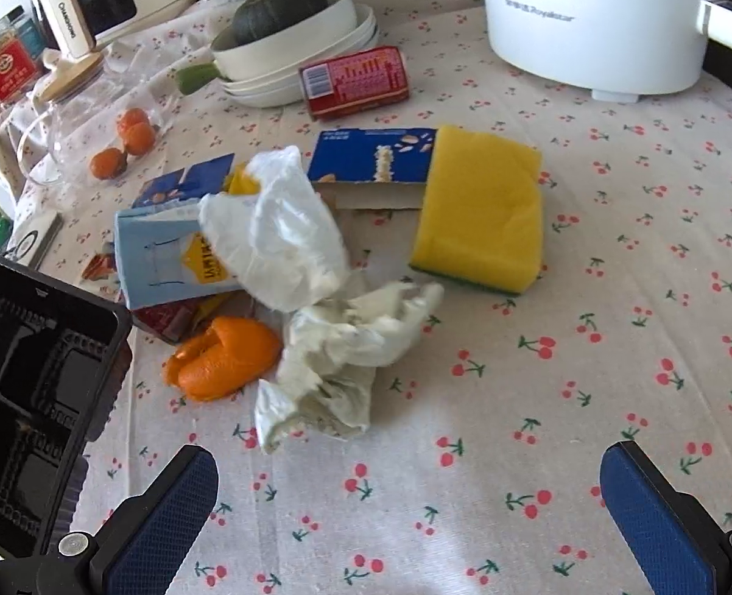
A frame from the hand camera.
If I'm looking through this camera, how far away is the green squash @ (283, 16)? Use a full sentence.
The green squash @ (283, 16) sits 36.1 cm from the camera.
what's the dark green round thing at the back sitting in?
a white bowl
Give the 3D distance separating point (171, 567) and the green squash @ (283, 16). Use a full sentence.
The distance from point (171, 567) to the green squash @ (283, 16) is 43.0 cm.
Tell me whether the white plastic bag @ (283, 229) is closer to the camera than the red can @ (354, 78). Return a boolean.
True
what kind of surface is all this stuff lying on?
a table with a cherry-print cloth
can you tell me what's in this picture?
a gripper's two jaws reach over a table cluttered with crumpled white wrapping, orange peel, empty boxes, a sponge, a red can and some kitchenware.
